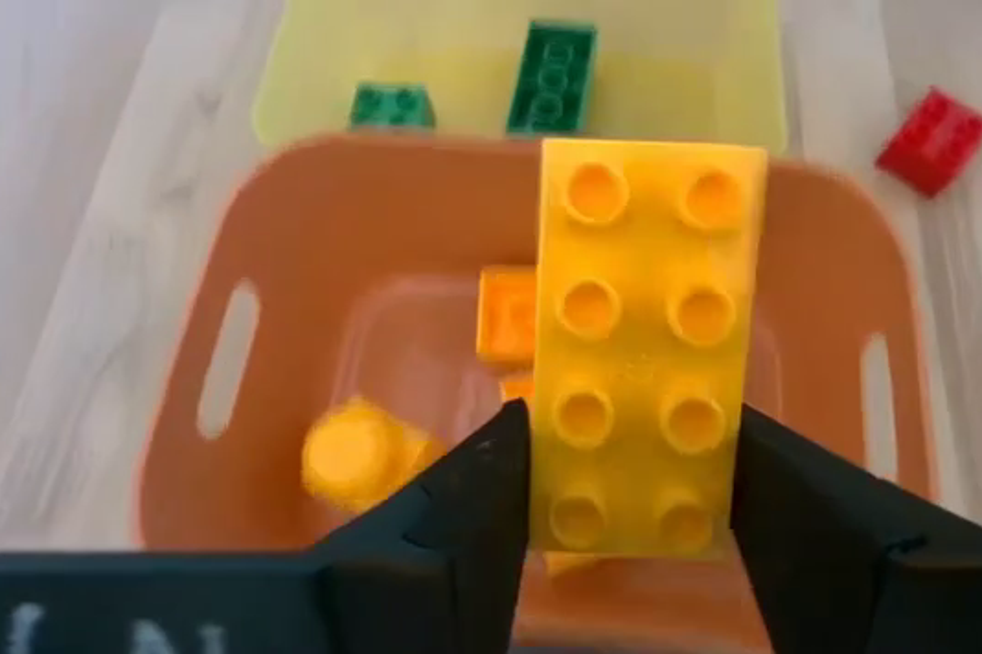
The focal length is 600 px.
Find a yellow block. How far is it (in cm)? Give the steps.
Location: (644, 331)
Endpoints: (630, 555), (655, 143)
Size in pixels = sqrt((655 - 630)**2 + (555 - 143)**2) = 413 px
Real size ~ 6.4 cm
Distance = focal length * real size / size in pixels = 600 * 6.4 / 413 = 9.3 cm
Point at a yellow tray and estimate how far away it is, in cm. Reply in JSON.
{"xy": [328, 74], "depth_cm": 28.8}
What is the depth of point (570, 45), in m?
0.263
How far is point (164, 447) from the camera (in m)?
0.159
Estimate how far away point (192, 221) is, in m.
0.263
